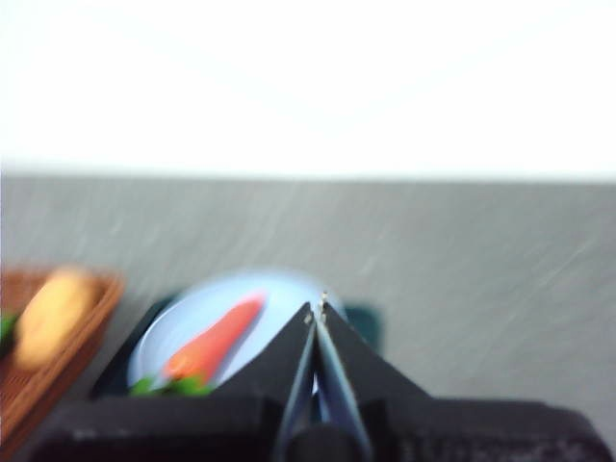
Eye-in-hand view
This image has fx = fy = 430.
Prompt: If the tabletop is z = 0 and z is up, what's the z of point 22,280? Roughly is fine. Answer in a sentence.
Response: It's 59 mm up.

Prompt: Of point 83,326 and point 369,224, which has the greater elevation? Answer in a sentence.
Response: It's point 83,326.

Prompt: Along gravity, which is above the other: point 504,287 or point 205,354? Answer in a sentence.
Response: It's point 205,354.

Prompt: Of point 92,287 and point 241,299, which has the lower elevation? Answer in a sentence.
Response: It's point 241,299.

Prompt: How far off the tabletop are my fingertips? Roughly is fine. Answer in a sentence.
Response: The drop is 249 mm.

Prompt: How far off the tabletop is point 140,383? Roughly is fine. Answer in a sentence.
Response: Its height is 38 mm.

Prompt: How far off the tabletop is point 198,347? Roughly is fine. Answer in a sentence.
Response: It's 49 mm up.

